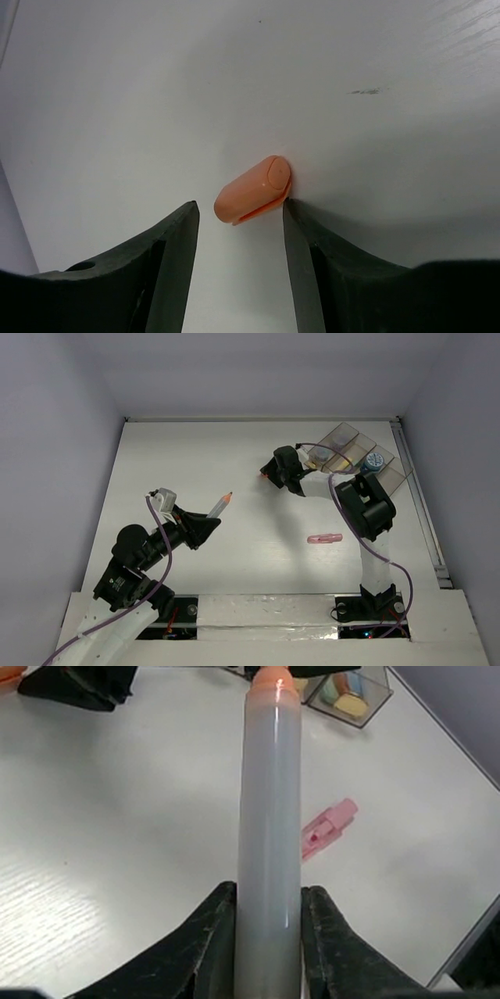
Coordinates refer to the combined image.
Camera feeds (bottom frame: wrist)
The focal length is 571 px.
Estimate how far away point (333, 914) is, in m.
0.118
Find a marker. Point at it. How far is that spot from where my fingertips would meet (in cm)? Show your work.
Where the fingertips would meet: pixel (272, 894), depth ≈ 14.9 cm
Marker: pixel (269, 839), depth ≈ 12.5 cm
Forward = object depth - fingertip depth = 12.5 - 14.9 = -2.4 cm
Right of the fingertips ≈ 0.0 cm
Down from the fingertips ≈ -1.5 cm
Straight-line distance = sqrt(forward^2 + right^2 + down^2) = sqrt((-2.4)^2 + 0.0^2 + (-1.5)^2) = 2.8 cm
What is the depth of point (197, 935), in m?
0.105
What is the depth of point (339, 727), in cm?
67.5
